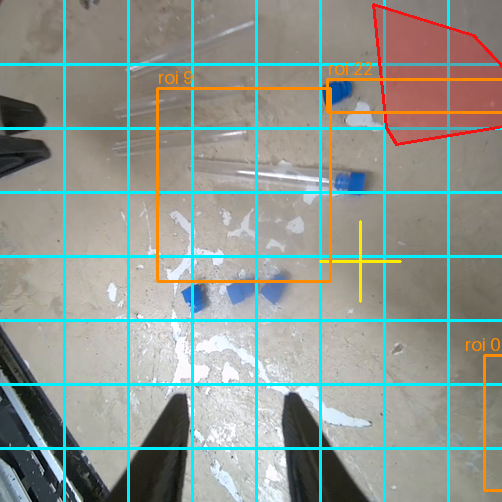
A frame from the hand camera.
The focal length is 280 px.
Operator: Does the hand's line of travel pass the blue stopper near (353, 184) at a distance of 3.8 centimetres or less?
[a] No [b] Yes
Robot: [a]
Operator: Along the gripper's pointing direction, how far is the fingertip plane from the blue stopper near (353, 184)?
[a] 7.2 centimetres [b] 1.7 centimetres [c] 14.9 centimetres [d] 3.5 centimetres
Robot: [c]
